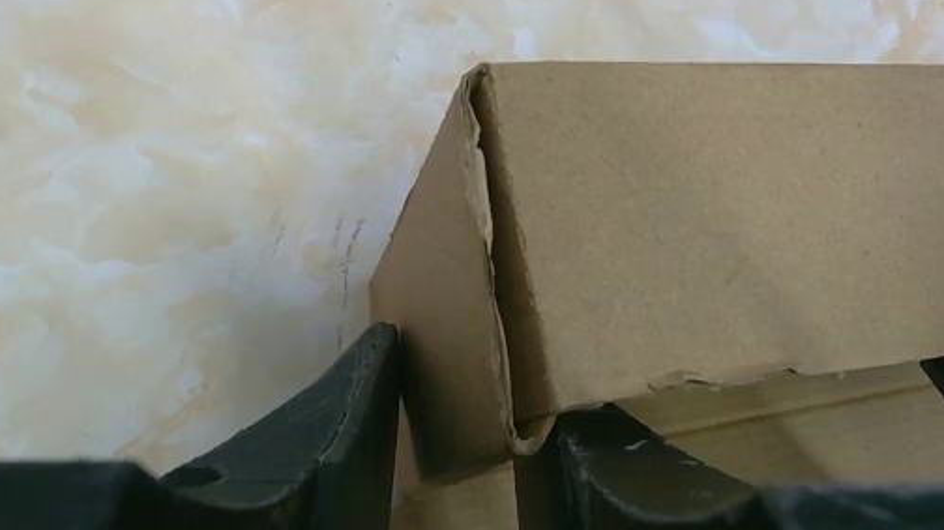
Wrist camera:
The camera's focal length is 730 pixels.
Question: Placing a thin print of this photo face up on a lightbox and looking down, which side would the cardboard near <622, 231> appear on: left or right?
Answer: Right

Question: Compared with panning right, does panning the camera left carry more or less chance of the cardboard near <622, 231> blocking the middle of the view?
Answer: Less

